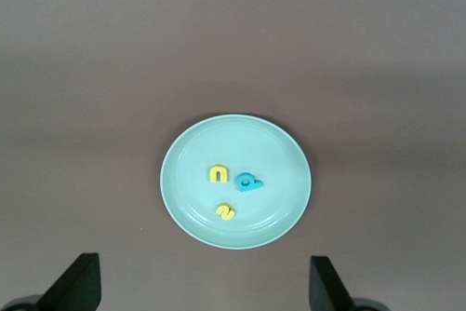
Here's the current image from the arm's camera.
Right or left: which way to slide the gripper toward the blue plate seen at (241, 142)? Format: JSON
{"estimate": "right"}
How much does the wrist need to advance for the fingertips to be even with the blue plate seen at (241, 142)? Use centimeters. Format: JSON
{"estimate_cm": 31.3}
